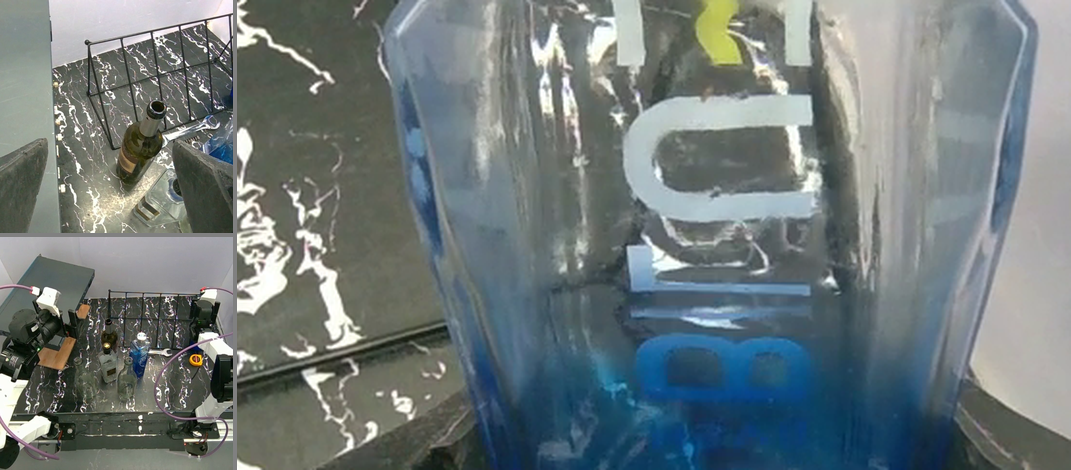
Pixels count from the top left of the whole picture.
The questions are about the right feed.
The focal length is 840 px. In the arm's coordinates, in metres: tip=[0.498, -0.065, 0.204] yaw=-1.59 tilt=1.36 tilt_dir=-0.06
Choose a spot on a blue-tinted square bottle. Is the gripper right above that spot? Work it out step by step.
Blue-tinted square bottle: pixel (715, 271)
Going straight down, the gripper lands at: (720, 367)
Error right in the image ≈ -0.009 m
Error up in the image ≈ -0.007 m (measured parallel to the ground, though from here the point appears above the landing spot)
Image right, in the arm's axes = (cos(yaw), sin(yaw)) = (cos(-1.59), sin(-1.59)) = (-0.019, -1.000)
Image up, in the arm's axes = (-sin(yaw), cos(yaw)) = (1.000, -0.019)
Move = error right × image right + error up × image up = -0.009 × (-0.019, -1.000) + (-0.007) × (1.000, -0.019) = (-0.007, 0.009) m
New position = tip + move = (0.498, -0.065) + (-0.007, 0.009) = (0.491, -0.056) m
Distance to move = √((-0.007)² + 0.009²) = 0.011 m
Lined up (within 0.02 m)? 0.011 < 0.02, so yes
